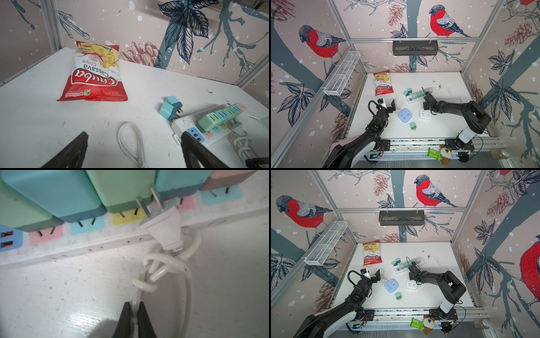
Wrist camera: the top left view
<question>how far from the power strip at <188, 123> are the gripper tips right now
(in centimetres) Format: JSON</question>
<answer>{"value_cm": 23.0}</answer>
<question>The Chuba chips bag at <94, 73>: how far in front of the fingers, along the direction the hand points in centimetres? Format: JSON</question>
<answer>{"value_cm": 22.7}</answer>
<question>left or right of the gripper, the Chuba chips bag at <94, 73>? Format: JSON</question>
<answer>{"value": "left"}</answer>
